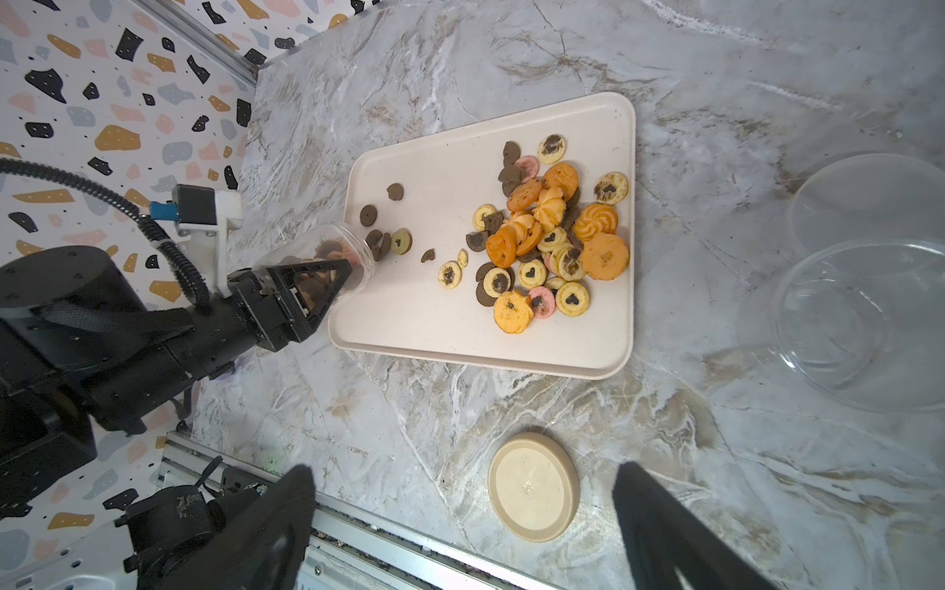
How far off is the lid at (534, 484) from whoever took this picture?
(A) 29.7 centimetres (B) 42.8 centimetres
A
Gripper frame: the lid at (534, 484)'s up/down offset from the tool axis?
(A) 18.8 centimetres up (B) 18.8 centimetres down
B
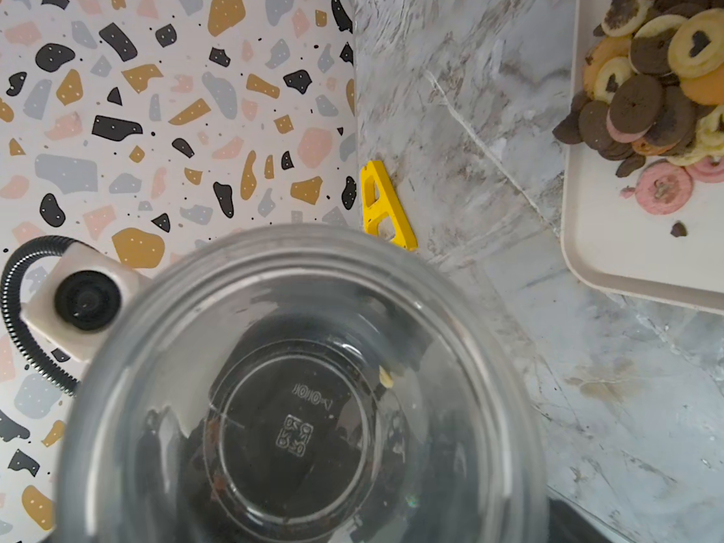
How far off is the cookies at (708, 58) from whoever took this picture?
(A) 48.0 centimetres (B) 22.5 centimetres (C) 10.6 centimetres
B
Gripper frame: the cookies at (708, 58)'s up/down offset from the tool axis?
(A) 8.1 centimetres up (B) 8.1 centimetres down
A
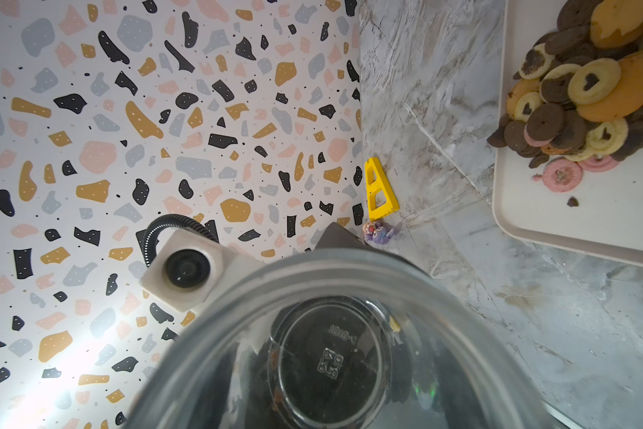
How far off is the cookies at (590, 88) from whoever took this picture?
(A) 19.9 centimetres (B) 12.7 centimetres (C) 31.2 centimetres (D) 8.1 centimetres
A
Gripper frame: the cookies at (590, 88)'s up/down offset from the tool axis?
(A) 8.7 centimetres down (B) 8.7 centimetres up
B
